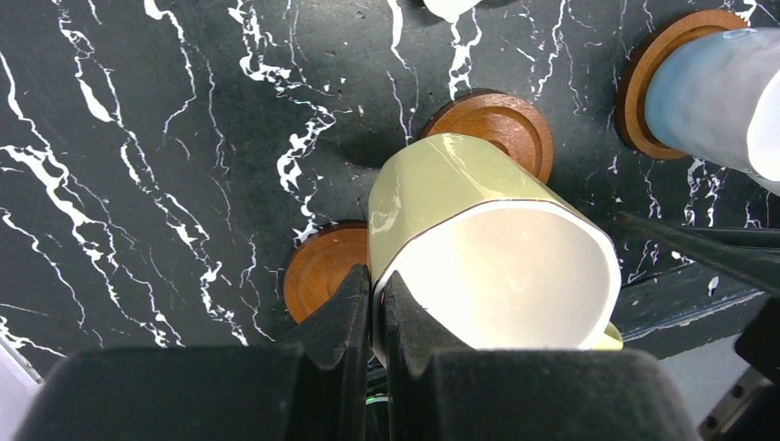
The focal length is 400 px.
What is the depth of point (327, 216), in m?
0.307
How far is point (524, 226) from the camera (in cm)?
16.0
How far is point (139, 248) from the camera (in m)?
0.292
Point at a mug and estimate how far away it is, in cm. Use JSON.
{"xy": [502, 257], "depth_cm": 16.9}
